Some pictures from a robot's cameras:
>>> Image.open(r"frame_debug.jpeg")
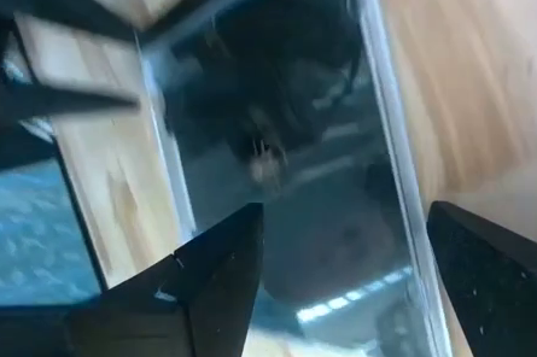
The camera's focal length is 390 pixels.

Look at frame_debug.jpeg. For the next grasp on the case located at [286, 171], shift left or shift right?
Left.

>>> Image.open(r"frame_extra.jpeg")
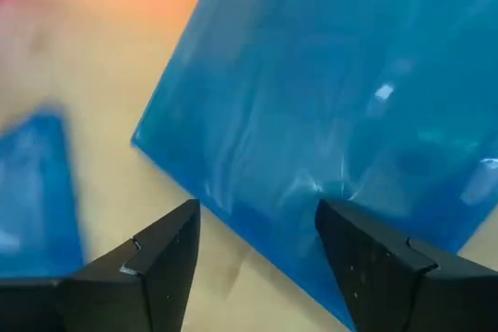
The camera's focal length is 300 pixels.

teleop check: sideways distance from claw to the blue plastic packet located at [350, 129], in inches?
Right 1.1 inches.

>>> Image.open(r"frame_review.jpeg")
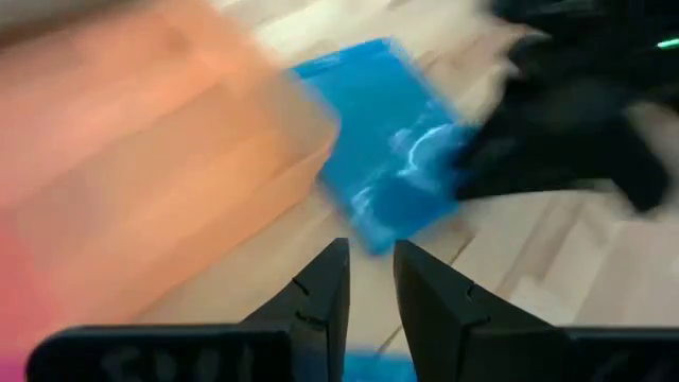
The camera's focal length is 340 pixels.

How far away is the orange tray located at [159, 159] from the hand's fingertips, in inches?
8.7 inches.

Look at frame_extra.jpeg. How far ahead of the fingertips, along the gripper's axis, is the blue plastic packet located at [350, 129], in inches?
0.2 inches.

